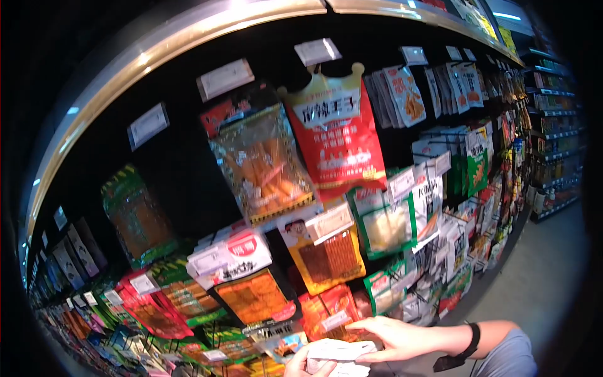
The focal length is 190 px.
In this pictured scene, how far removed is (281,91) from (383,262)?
0.556 meters

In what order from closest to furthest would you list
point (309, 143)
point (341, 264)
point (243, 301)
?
1. point (309, 143)
2. point (243, 301)
3. point (341, 264)

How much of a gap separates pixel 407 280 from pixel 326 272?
24.1 cm

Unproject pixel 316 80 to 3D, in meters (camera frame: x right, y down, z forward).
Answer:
(0.023, -0.202, 0.313)

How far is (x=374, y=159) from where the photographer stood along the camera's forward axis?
0.336 m

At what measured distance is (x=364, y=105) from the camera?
0.993 feet

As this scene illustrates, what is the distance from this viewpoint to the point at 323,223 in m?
0.318

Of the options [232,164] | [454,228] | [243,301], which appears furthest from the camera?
[454,228]

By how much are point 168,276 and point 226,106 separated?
0.429 meters

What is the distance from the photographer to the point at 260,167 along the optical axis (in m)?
0.310

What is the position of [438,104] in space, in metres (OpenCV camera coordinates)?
(0.450, -0.289, 0.482)

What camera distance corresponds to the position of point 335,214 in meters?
0.321

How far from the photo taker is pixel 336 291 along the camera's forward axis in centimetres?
53.8

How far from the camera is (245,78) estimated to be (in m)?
0.230

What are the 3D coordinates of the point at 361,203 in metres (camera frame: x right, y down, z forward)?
(0.141, 0.030, 0.455)

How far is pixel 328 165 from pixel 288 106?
0.138 meters

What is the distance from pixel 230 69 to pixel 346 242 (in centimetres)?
44.7

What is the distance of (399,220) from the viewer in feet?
1.522

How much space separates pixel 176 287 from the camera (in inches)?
15.08

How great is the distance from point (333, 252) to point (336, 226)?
0.178m

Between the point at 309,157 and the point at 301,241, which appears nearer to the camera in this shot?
the point at 309,157

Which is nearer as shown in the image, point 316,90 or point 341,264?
point 316,90

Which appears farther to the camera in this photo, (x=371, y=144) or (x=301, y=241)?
(x=301, y=241)
